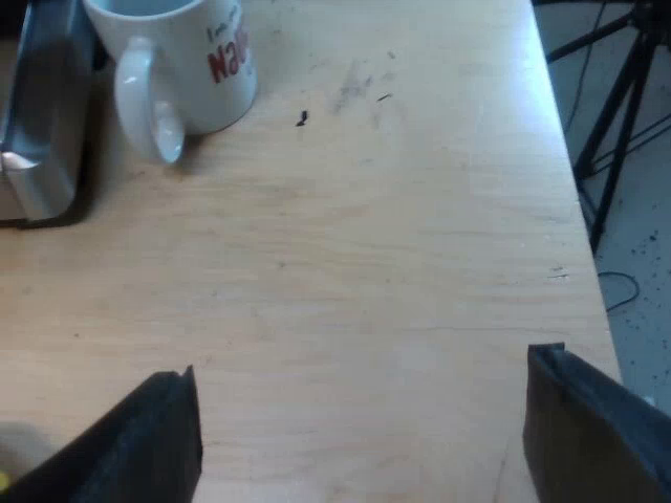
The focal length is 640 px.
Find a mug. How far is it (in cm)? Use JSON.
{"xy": [185, 79], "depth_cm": 36.2}
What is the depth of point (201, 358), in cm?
34.2
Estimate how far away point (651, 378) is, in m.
1.140
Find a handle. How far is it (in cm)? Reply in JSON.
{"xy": [152, 125], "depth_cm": 34.3}
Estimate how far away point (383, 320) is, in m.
0.350
